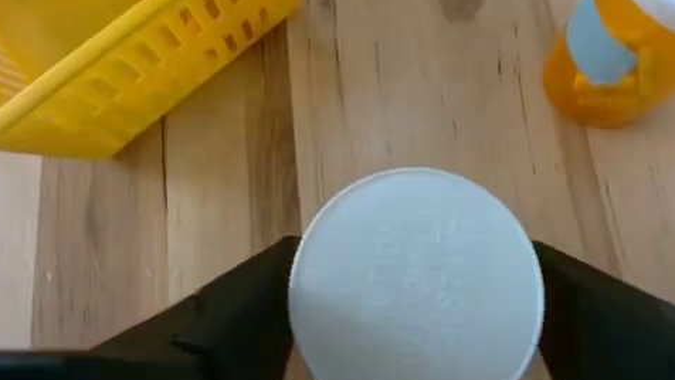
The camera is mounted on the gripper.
From the lens, pixel (x=620, y=34) is about 10 cm away.
From the lens, the round white cap at (x=416, y=297) is about 8 cm away.
From the lens, pixel (x=359, y=27) is about 17 cm away.
From the lens, pixel (x=671, y=175) is about 14 cm away.
From the lens, pixel (x=287, y=111) is about 16 cm away.
From the lens, pixel (x=478, y=94) is about 15 cm away.
